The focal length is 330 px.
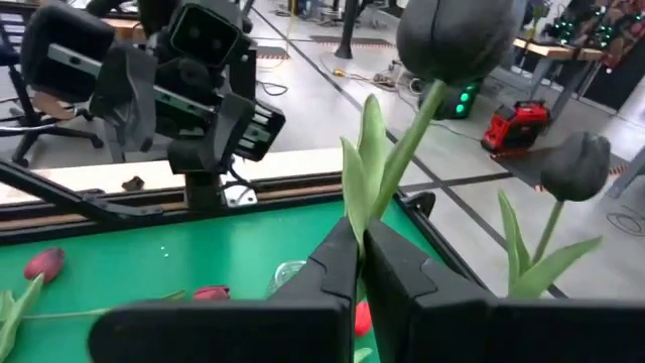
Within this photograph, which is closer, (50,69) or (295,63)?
(50,69)

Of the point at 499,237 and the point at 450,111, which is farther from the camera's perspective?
the point at 450,111

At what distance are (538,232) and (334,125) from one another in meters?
1.60

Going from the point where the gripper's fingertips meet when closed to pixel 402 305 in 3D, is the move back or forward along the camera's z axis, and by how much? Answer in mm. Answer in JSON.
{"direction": "back", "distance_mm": 45}

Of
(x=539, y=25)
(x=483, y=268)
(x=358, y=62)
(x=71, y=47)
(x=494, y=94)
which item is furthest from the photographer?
(x=358, y=62)

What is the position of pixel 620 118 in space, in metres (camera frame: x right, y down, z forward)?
(3.622, -0.730, 3.919)

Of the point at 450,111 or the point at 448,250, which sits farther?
the point at 450,111

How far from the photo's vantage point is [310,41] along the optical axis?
15.334ft

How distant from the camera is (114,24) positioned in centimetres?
138.0

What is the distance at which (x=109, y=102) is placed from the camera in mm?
234

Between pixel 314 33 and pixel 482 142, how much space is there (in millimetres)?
3258

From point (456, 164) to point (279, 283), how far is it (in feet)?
7.96

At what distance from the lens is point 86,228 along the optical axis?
47.8 centimetres

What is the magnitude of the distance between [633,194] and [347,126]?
229.4cm

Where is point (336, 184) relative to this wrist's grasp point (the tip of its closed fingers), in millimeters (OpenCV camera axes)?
(20, -9, 544)

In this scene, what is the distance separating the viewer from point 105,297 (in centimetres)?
40.7

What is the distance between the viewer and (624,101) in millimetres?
3866

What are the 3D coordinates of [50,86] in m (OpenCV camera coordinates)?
(-0.188, -0.065, 0.226)

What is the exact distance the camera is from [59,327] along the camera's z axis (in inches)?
14.67

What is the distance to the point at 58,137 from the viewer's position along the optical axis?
2016 mm

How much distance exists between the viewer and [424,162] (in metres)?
2.44

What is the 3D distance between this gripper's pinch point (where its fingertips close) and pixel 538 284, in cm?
19.0

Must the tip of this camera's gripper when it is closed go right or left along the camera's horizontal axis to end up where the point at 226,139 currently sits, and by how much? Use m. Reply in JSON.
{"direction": "left", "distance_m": 0.081}

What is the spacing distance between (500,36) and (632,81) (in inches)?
206.26

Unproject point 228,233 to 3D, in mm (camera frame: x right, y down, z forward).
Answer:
(-149, 87, 525)

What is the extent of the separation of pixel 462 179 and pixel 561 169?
2.29 metres

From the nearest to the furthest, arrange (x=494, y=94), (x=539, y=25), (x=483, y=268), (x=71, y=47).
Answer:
(x=71, y=47) < (x=483, y=268) < (x=539, y=25) < (x=494, y=94)
